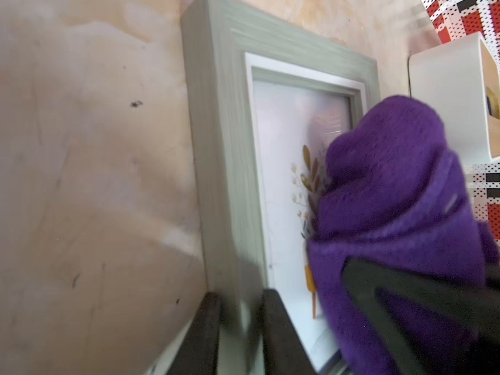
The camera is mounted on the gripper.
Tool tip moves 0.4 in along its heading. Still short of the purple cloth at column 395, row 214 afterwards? yep
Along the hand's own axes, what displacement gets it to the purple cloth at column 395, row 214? 2.7 in to the right / 0.8 in up / 1.0 in forward
